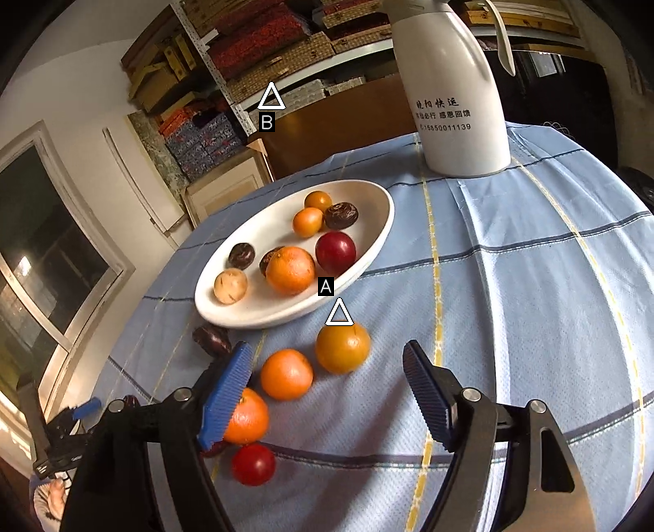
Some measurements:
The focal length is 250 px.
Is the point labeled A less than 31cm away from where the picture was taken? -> yes
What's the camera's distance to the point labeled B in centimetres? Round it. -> 98cm
